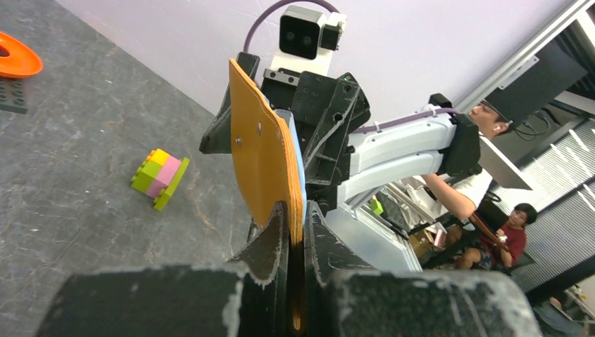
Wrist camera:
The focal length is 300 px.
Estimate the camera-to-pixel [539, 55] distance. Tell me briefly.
The camera is separated from pixel [539, 55] by 29.9 inches.
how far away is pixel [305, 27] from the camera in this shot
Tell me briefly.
The distance from the camera to pixel [305, 27] is 11.6 inches.
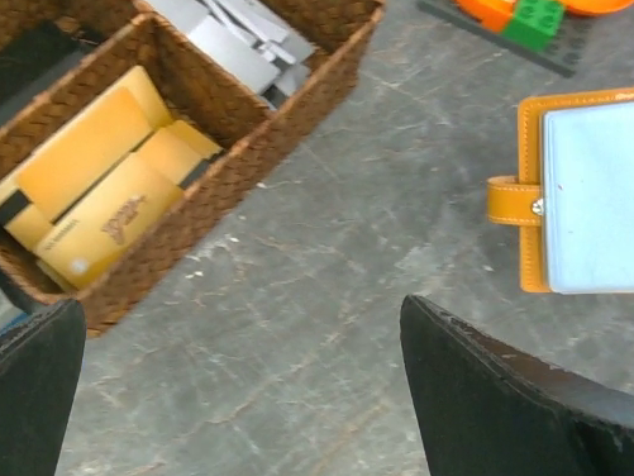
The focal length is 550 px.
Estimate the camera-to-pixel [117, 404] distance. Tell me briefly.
The camera is separated from pixel [117, 404] by 11.7 inches.
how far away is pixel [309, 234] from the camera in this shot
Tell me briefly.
The distance from the camera to pixel [309, 234] is 14.0 inches.
